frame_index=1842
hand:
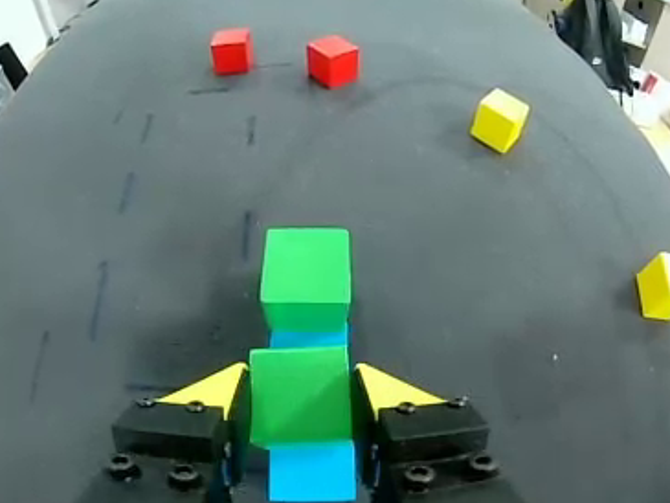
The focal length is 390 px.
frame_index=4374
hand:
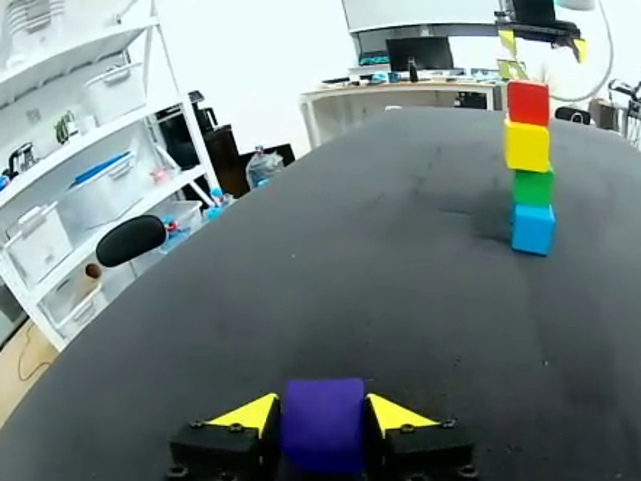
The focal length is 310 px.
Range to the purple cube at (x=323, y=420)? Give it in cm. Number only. 9.3
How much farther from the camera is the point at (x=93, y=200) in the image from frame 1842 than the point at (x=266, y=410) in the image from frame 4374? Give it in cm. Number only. 13.0
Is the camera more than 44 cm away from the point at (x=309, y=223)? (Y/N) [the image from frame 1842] N
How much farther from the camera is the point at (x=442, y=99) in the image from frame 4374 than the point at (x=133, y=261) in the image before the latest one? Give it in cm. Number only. 260.4
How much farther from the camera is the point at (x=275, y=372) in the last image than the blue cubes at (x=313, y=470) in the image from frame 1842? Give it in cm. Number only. 2.8
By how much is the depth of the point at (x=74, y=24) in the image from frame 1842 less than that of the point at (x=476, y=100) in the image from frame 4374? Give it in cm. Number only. 168.8
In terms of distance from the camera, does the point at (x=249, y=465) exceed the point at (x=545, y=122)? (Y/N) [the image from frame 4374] N
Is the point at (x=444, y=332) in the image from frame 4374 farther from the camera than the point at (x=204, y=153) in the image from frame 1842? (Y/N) N
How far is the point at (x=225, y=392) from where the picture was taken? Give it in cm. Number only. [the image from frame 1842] 9.1
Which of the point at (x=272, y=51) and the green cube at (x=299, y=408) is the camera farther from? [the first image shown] point at (x=272, y=51)
